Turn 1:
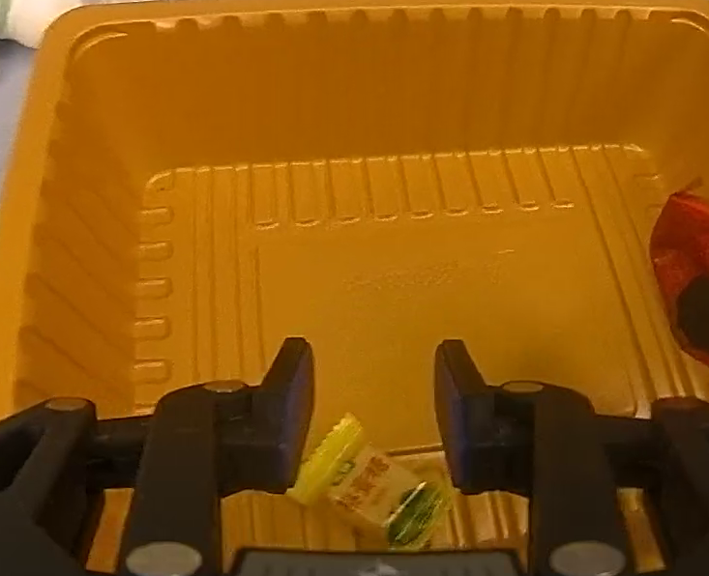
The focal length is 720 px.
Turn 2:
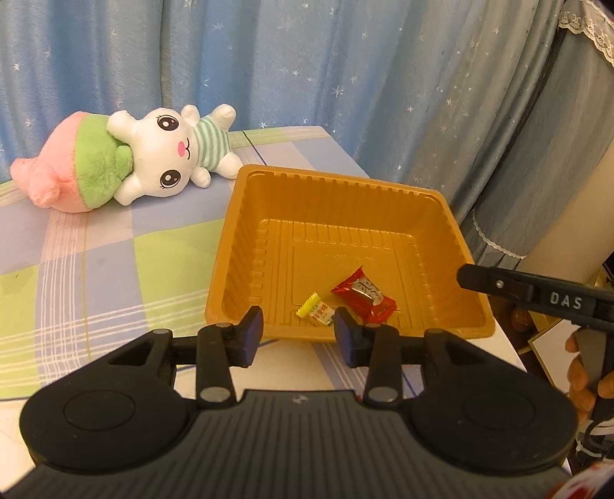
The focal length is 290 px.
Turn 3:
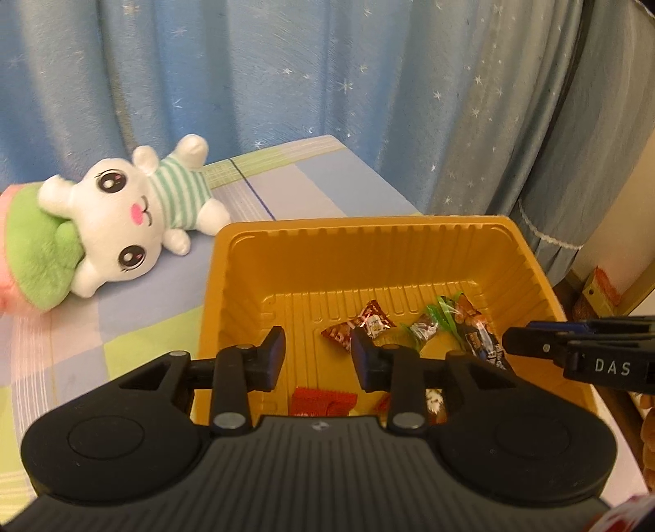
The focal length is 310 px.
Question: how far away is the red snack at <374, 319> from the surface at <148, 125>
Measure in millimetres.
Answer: About 422 mm

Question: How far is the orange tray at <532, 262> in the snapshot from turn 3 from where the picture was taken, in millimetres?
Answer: About 224 mm

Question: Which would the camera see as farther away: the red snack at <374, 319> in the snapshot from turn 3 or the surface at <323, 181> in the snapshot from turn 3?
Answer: The surface at <323, 181> in the snapshot from turn 3

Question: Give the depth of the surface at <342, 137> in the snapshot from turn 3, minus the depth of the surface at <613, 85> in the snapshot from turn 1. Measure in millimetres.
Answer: 384 mm

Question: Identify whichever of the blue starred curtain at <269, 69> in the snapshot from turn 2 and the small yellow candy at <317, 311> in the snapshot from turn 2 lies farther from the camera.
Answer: The blue starred curtain

